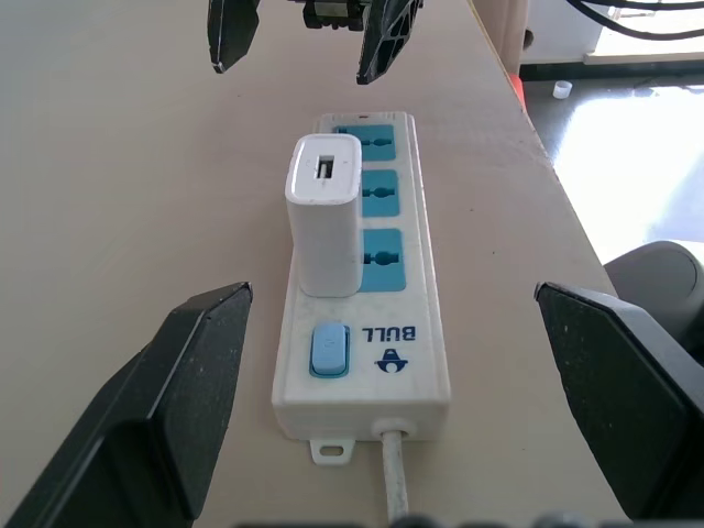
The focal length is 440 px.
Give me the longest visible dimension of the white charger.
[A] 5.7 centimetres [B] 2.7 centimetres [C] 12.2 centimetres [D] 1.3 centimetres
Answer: [A]
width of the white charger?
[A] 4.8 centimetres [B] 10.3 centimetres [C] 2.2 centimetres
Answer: [C]
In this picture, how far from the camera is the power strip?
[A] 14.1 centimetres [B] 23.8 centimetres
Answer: [A]
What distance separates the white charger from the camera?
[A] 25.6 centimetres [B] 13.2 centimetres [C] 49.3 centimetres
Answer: [B]
